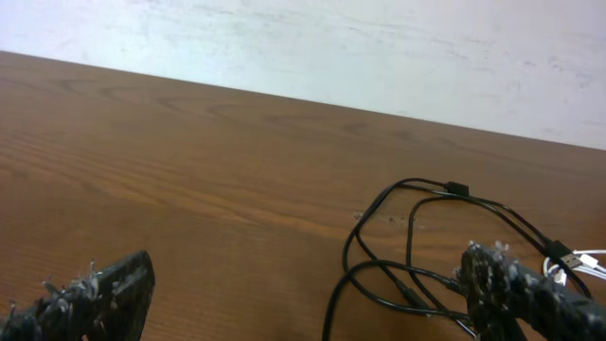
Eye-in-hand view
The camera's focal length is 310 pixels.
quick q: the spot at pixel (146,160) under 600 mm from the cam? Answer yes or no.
Yes.
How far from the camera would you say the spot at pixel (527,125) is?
Approx. 568 mm.
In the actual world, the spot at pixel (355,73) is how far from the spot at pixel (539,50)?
Approx. 299 mm.
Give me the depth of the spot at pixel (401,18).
Approx. 507 mm.
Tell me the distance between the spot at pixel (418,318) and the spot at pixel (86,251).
Approx. 293 mm.
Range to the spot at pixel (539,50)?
Approx. 500 mm.
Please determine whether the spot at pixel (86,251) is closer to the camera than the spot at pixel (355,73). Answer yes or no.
Yes.
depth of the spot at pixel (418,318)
Approx. 255 mm.
